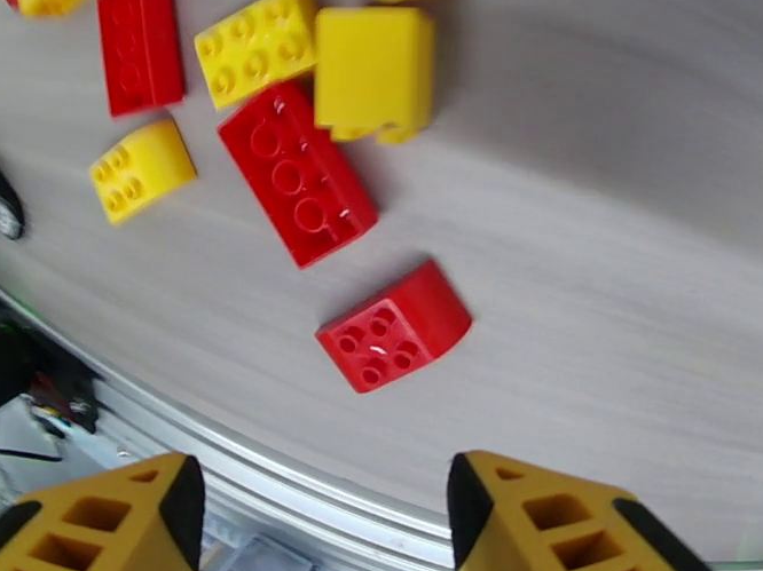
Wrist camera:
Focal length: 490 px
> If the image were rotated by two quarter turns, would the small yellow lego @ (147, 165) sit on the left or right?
right
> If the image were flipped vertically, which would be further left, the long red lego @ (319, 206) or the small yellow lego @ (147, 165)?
the small yellow lego
